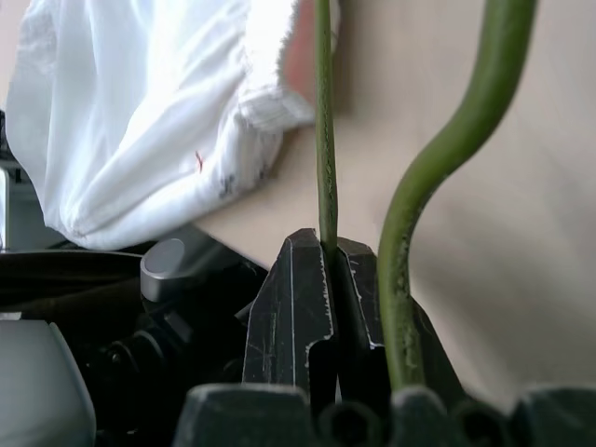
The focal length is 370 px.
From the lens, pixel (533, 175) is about 10.0 centimeters away.
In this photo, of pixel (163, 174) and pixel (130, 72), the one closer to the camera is pixel (163, 174).
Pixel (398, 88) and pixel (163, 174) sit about 12.9 centimeters from each other.
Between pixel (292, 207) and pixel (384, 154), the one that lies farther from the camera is pixel (292, 207).
